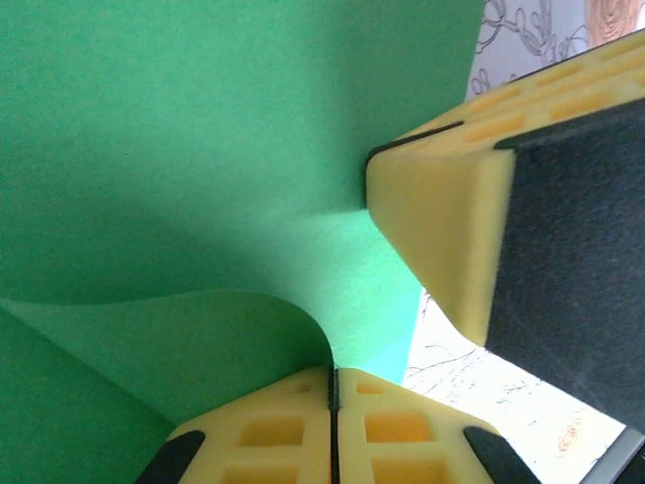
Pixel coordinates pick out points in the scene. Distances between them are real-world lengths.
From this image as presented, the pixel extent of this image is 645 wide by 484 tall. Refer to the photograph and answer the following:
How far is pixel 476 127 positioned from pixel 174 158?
0.172 ft

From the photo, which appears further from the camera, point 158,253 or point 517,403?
point 517,403

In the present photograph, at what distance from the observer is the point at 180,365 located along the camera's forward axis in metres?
0.071

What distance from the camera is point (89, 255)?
0.205 feet

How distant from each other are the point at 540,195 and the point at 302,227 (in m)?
0.046

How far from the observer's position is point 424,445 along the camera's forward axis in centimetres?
5.9

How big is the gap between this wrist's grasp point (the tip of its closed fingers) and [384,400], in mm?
24

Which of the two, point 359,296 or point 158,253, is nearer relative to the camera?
point 158,253

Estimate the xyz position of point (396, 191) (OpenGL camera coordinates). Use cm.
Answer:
(1.4, 1.0, -7.7)

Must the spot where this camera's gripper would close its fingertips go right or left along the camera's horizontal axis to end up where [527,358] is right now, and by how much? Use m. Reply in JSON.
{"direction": "right", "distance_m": 0.032}

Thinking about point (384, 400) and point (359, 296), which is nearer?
point (384, 400)

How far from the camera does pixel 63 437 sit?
6.5cm

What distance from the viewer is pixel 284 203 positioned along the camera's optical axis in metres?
0.080

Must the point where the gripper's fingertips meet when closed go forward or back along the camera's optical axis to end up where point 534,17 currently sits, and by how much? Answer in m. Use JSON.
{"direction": "forward", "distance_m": 0.017}

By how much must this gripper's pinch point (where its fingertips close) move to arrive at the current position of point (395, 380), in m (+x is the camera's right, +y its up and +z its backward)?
(0.019, -0.006, -0.021)

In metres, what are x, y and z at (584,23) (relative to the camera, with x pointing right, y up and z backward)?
(0.083, 0.070, -0.125)

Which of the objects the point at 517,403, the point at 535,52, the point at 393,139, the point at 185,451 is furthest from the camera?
the point at 517,403

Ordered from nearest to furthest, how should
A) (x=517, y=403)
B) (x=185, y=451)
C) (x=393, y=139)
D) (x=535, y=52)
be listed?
(x=185, y=451) → (x=393, y=139) → (x=535, y=52) → (x=517, y=403)

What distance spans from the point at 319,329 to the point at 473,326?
3.2cm

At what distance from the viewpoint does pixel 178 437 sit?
62mm

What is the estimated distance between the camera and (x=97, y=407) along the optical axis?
67 millimetres

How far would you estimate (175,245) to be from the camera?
0.070 metres

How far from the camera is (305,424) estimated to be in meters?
0.066

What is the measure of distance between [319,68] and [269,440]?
0.071m

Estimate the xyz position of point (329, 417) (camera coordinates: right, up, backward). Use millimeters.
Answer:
(1, -30, -67)

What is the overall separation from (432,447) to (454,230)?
3.3 centimetres
